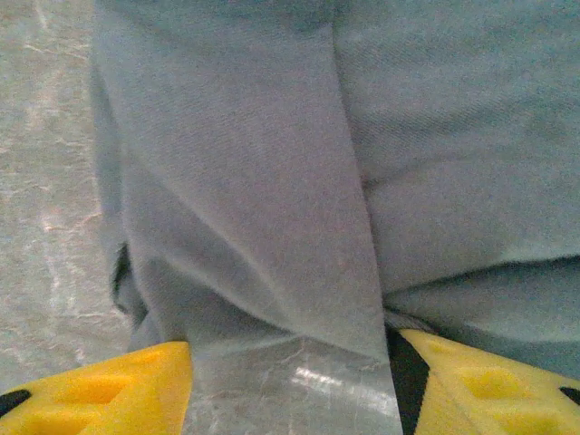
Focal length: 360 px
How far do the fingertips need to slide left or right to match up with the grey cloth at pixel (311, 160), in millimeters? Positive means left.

-5

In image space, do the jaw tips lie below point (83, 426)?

no

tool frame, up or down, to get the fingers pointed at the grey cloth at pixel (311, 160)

up

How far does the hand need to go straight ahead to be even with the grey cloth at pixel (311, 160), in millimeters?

24

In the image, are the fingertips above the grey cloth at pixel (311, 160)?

no

